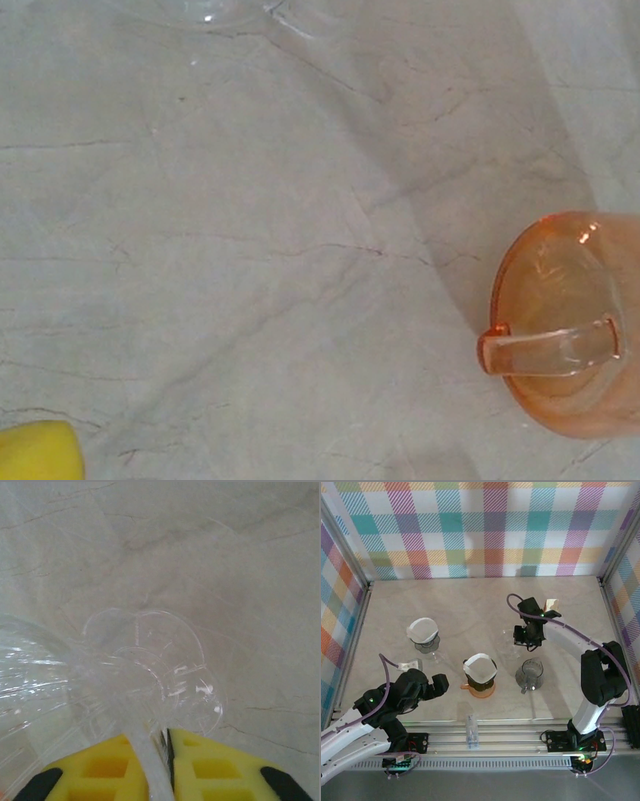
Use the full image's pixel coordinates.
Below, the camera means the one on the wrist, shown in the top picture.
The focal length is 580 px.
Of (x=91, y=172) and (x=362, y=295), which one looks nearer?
(x=91, y=172)

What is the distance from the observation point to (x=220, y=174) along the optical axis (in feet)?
0.731

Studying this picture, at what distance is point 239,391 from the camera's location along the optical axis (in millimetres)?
213

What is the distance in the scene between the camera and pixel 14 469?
0.080m

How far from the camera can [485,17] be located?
0.283 meters

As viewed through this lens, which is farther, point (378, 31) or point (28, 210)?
point (378, 31)

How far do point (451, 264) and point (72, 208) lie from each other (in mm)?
154

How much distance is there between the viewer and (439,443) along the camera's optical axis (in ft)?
0.784

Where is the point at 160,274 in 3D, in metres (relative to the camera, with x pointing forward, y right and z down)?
(0.210, -0.057, 0.012)

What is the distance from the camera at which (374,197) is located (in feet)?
0.804

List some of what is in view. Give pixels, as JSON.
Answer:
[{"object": "orange vessel", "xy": [570, 320]}]

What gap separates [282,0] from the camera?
243 millimetres

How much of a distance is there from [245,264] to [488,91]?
0.149 meters

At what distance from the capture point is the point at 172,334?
0.208 m

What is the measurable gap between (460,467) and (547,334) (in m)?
0.084

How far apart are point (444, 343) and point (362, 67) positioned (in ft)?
0.415

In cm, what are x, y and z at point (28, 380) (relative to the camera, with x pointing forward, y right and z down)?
(19.1, -9.3, 4.5)

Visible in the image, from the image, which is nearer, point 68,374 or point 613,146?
point 68,374
